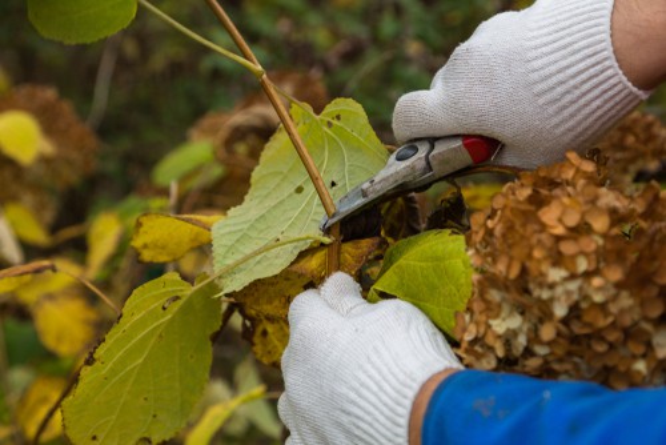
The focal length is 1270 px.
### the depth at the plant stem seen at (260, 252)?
The plant stem seen at (260, 252) appears at a camera distance of 73.8 centimeters.

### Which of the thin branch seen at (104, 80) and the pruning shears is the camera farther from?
Ranking the thin branch seen at (104, 80) and the pruning shears by depth, the farther comes out as the thin branch.

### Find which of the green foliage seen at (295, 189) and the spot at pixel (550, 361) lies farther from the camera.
Given the green foliage seen at (295, 189) and the spot at pixel (550, 361), the farther one from the lens is the green foliage seen at (295, 189).

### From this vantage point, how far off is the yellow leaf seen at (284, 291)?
From the lens, the yellow leaf seen at (284, 291) is about 76.9 centimeters away.

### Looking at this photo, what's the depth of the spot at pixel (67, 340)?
Judging by eye, the spot at pixel (67, 340) is 132.1 centimeters from the camera.

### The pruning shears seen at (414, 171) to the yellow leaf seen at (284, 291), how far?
Straight-line distance, the pruning shears seen at (414, 171) to the yellow leaf seen at (284, 291): 10.9 centimeters.

